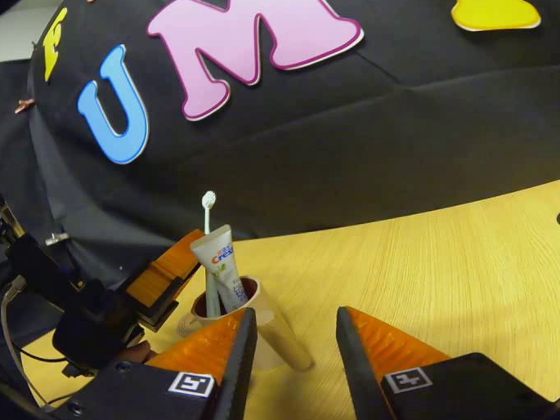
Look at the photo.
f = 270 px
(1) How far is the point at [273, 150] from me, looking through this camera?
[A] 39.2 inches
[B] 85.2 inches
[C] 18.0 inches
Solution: C
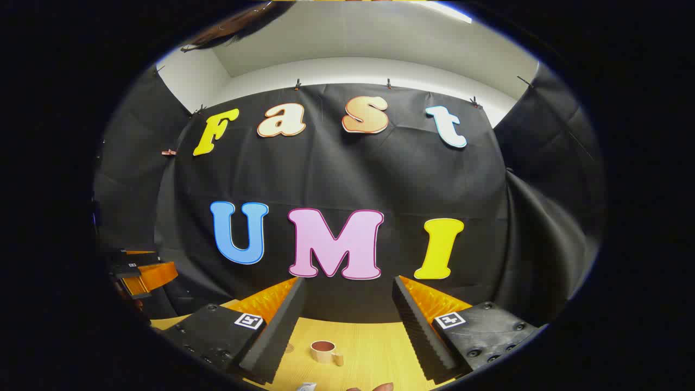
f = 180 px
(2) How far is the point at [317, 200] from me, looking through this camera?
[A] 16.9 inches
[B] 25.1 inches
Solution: B
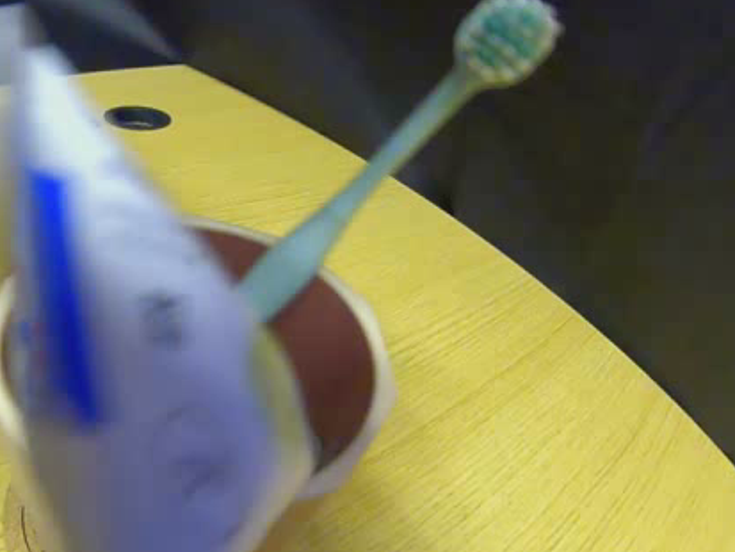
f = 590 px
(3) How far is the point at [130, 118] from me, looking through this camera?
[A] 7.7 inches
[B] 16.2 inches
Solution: B
